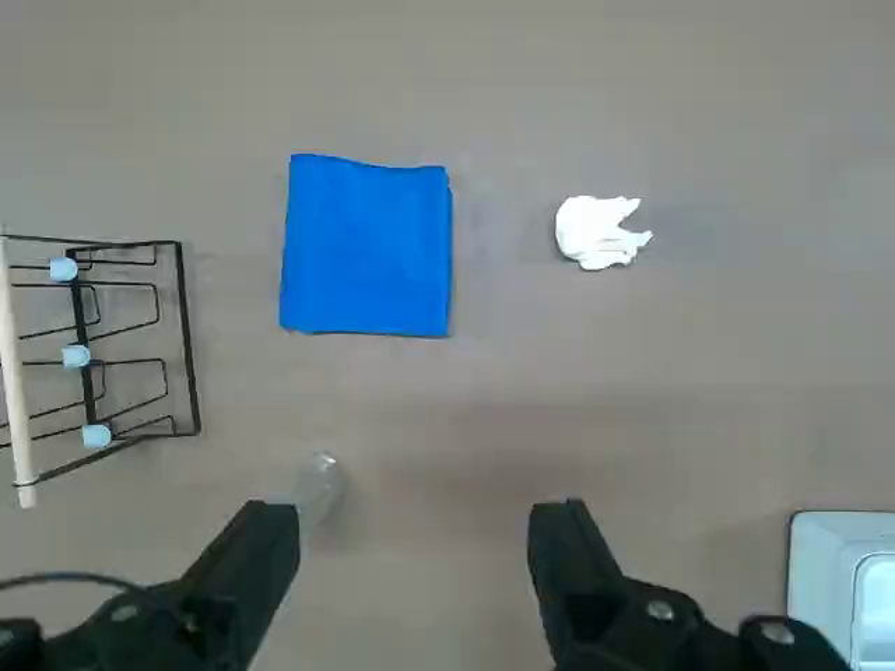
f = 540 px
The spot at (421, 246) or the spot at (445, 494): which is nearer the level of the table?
The spot at (445, 494).
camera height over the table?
~61.5 centimetres.
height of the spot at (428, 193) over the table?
~2.2 centimetres.
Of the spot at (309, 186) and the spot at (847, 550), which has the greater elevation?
The spot at (847, 550).
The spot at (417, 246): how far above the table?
~2.9 centimetres.
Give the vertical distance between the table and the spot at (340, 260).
~3.1 centimetres.
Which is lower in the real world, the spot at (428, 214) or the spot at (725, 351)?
The spot at (725, 351).
